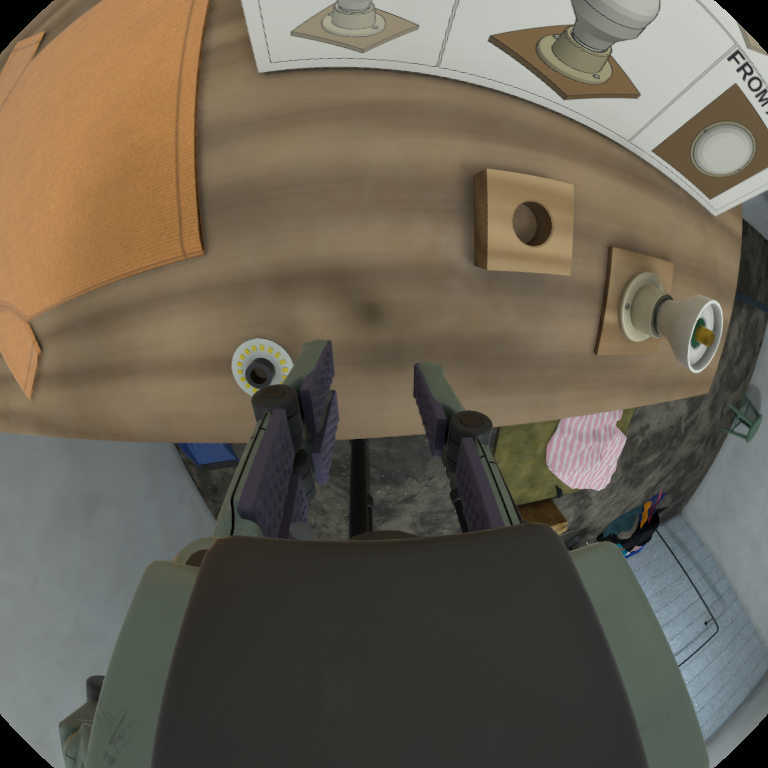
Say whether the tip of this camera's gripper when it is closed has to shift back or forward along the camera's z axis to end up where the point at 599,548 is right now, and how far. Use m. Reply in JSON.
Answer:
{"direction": "back", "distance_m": 0.096}

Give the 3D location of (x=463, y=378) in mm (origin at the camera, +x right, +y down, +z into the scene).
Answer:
(58, -4, 219)

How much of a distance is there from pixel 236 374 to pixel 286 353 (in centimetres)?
4.4

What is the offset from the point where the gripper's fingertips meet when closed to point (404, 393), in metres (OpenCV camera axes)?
(0.019, 0.000, 0.089)

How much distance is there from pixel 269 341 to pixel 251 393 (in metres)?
0.045

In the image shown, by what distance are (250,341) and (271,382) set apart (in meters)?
0.034

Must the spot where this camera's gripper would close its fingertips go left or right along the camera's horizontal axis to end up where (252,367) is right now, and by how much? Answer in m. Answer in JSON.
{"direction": "left", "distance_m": 0.085}

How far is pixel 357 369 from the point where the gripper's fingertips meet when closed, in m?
0.081

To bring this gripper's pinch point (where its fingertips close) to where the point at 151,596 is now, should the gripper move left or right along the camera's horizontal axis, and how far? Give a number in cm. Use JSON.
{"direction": "left", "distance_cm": 3.2}

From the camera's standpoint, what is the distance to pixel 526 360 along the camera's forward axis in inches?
8.44

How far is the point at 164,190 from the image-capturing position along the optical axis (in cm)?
13.7

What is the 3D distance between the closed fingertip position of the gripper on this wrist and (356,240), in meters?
0.102

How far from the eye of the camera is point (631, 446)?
141.2 centimetres

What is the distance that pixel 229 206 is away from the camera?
153mm

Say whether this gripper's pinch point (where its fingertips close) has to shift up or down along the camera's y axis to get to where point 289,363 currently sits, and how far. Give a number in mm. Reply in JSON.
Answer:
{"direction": "up", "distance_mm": 21}

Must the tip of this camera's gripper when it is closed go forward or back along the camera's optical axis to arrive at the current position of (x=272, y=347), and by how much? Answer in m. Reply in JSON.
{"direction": "forward", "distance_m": 0.065}

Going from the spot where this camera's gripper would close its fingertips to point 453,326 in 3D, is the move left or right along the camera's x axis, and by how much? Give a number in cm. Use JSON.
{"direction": "right", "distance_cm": 5.1}

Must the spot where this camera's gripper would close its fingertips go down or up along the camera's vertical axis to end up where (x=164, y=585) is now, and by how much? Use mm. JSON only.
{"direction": "down", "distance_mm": 24}

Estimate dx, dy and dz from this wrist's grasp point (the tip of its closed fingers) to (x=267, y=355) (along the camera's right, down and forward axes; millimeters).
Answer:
(-77, -26, 67)

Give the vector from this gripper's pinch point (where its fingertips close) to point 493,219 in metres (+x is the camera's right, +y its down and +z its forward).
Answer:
(0.065, -0.099, 0.013)
